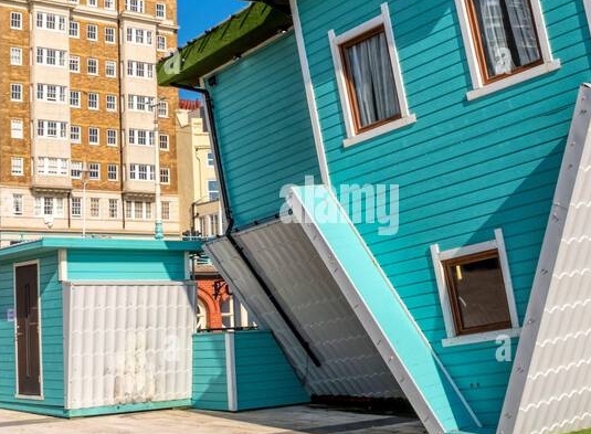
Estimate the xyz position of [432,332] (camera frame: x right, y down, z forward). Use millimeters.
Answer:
(1944, 1646, 11913)

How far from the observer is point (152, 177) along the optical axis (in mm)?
64632

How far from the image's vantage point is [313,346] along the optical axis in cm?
1797

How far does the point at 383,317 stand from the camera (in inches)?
469

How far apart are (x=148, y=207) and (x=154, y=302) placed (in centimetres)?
4643

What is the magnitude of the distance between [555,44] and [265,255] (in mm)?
8091

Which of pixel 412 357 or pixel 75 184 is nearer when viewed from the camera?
pixel 412 357

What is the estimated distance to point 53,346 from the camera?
729 inches

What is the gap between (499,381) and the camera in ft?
35.9

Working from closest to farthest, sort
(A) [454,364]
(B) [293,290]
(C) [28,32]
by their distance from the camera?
1. (A) [454,364]
2. (B) [293,290]
3. (C) [28,32]

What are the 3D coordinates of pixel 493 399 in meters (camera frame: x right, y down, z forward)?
(2.62, 2.42, 11.07)

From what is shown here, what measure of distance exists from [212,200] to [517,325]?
176 feet

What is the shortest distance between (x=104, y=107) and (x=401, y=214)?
54.4 m

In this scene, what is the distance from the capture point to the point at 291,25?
1549 centimetres

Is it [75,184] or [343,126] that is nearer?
[343,126]

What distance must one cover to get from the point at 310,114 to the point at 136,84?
5327 centimetres

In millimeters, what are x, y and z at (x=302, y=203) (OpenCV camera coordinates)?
(108, -189, 12754)

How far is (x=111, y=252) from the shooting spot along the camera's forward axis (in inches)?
724

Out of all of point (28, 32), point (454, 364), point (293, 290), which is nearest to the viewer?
point (454, 364)

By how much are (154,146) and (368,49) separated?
53.3m

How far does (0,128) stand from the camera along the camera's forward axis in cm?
5953

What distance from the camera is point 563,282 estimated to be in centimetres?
967

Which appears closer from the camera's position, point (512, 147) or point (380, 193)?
point (512, 147)
